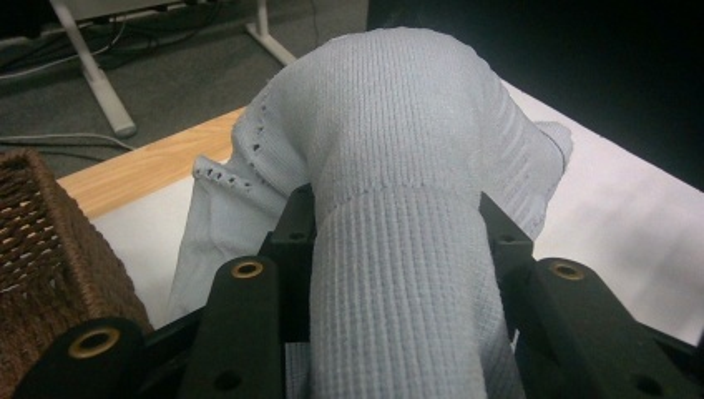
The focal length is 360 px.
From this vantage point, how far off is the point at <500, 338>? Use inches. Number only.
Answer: 2.6
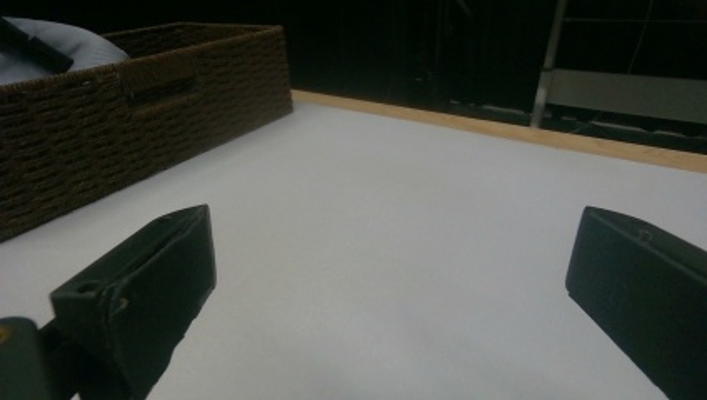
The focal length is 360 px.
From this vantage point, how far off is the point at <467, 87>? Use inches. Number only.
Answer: 82.0
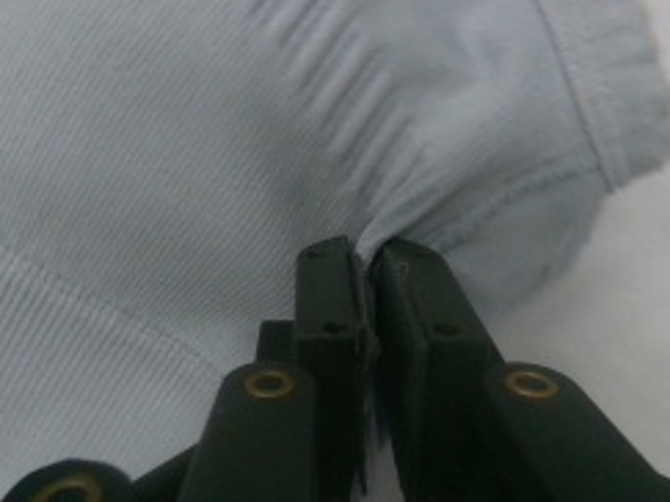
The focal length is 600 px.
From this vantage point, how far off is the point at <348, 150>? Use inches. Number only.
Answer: 4.2
